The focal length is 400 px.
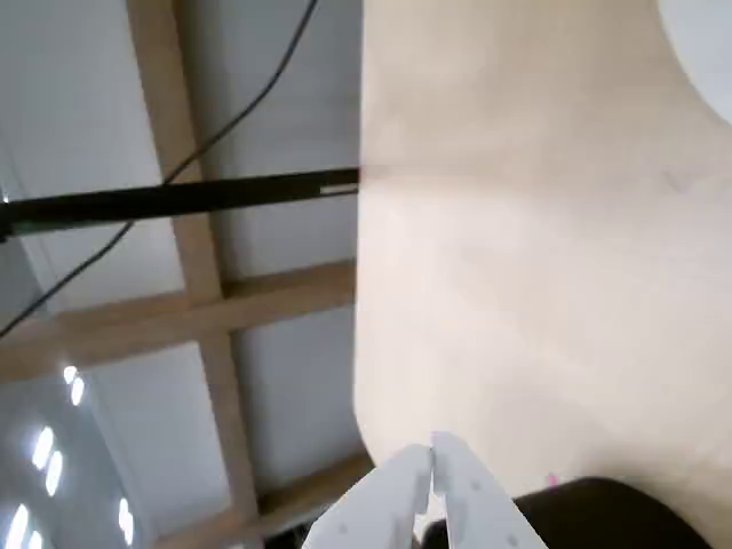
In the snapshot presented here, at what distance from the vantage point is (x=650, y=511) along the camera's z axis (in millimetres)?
163

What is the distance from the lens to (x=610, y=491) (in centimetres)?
17.5

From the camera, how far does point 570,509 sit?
16.7 cm

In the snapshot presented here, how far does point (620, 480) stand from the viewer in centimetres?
17.9

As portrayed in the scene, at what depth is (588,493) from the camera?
17.5 cm
